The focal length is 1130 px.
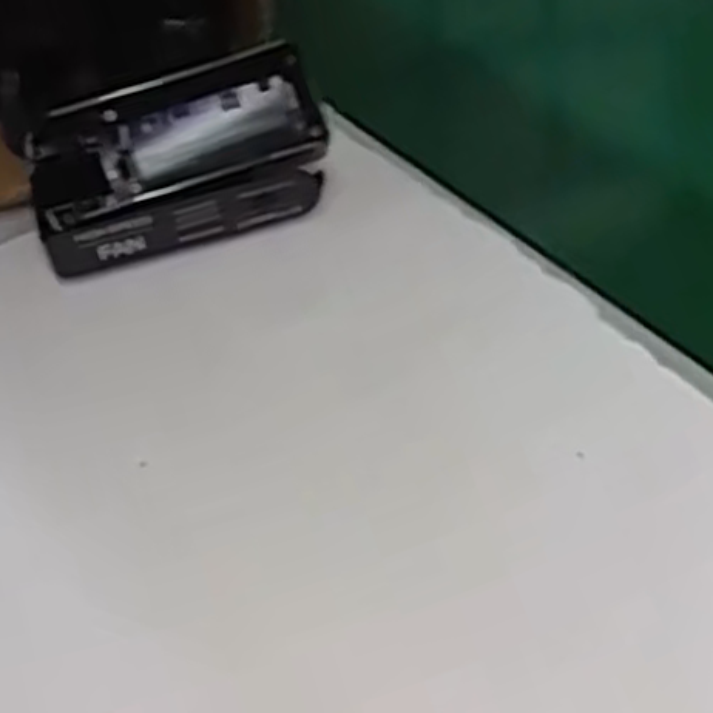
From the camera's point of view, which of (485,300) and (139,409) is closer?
(485,300)

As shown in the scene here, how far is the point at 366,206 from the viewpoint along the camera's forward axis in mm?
443

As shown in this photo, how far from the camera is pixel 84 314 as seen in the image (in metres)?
0.447

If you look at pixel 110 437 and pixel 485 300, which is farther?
pixel 110 437

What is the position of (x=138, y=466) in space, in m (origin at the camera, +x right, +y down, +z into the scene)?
(-0.088, 0.044, 0.453)

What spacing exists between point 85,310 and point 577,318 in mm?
193

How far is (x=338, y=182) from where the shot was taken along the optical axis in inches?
17.54

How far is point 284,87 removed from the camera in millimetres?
443

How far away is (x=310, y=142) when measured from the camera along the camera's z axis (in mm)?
422

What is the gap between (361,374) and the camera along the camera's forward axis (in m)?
0.437

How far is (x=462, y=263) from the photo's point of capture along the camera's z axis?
1.374ft

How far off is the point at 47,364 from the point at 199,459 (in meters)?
0.071

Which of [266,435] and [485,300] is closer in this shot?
[485,300]

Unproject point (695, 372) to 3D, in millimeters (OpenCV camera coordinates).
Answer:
(114, 5, 381)

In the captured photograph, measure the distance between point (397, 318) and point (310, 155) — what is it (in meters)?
0.071

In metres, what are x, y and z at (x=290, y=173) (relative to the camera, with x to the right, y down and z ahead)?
(-0.025, -0.070, 0.428)

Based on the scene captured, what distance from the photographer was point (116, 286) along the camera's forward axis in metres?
0.442

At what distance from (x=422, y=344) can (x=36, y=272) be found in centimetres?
15.7

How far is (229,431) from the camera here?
1.501 feet

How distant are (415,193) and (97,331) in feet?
0.452
